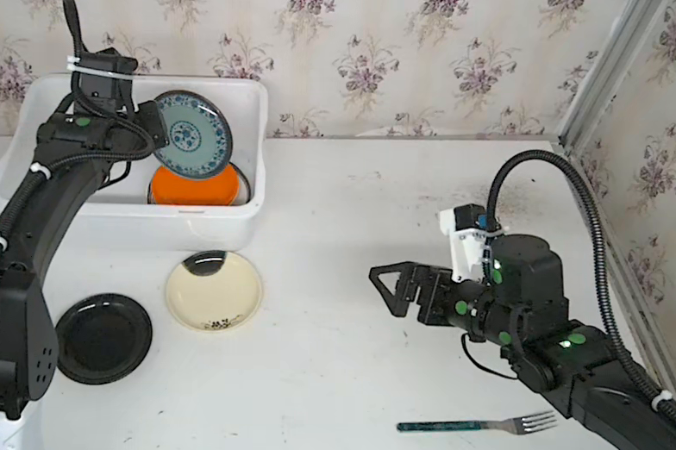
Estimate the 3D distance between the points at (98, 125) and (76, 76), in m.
0.088
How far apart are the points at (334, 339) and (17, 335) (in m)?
0.561
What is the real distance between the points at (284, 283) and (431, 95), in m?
0.502
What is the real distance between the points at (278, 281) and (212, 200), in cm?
18.4
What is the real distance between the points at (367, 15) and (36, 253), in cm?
77.7
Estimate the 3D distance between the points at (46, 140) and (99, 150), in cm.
5.5
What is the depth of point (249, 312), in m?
0.975
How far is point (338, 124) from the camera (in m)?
1.264
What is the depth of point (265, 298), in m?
1.000
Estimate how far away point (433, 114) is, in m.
1.260
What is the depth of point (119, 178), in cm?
83.8
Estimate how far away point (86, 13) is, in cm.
111.3
